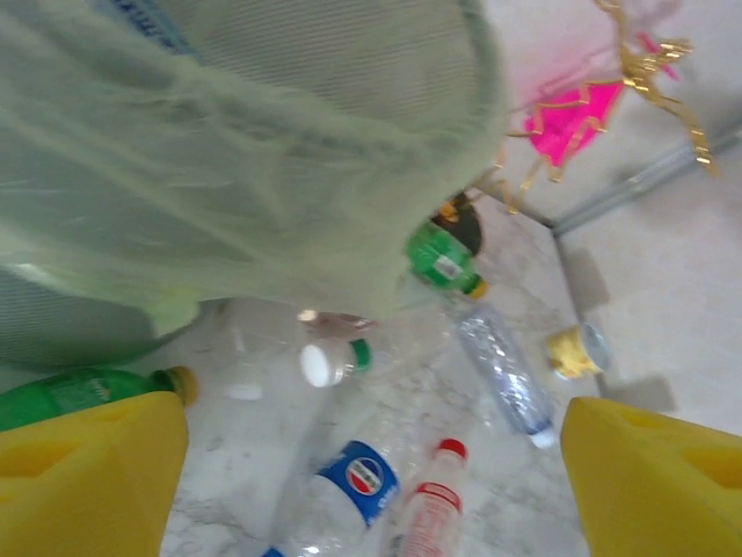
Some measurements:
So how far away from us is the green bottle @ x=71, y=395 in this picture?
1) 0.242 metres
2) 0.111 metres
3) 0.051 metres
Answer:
1
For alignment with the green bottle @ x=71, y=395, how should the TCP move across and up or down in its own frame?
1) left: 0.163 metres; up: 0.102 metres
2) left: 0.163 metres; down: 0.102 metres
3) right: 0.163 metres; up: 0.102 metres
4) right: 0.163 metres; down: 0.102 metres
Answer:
2
